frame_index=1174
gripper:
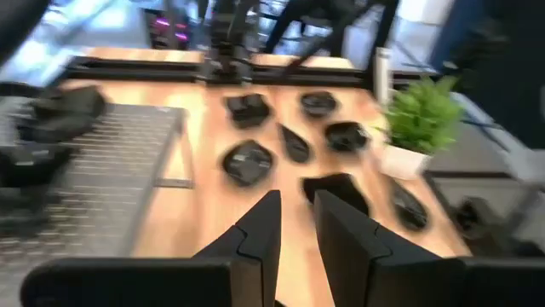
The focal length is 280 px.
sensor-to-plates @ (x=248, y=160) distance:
44.4 centimetres
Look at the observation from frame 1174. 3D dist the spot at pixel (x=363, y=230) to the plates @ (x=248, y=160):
37.9 centimetres
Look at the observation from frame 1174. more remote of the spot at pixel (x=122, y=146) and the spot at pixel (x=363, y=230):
the spot at pixel (x=122, y=146)
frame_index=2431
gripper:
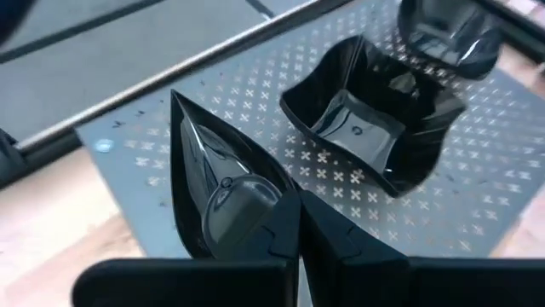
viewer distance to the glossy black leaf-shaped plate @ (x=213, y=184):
12.7 centimetres
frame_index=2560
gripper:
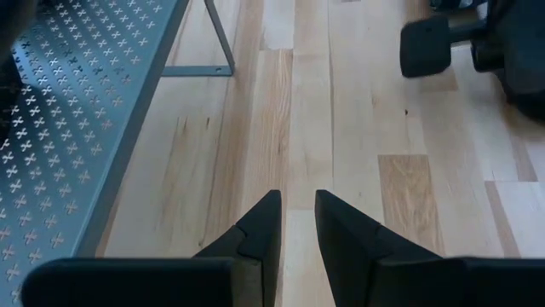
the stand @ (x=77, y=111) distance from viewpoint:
16.1 centimetres
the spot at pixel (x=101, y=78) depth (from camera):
17.0 centimetres
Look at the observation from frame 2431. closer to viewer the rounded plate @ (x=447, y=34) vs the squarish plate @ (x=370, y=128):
the squarish plate
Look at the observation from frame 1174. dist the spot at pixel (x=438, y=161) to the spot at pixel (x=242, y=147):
156.9 centimetres
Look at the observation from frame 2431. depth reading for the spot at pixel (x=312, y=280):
8.3 centimetres
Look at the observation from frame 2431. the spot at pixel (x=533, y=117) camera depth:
22.1 centimetres
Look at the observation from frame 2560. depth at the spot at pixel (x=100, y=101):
16.3 centimetres
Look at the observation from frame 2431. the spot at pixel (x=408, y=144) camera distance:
18.3 centimetres
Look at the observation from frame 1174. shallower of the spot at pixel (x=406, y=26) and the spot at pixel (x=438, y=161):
the spot at pixel (x=438, y=161)
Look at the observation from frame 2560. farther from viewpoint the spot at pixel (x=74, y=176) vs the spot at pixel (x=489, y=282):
the spot at pixel (x=74, y=176)
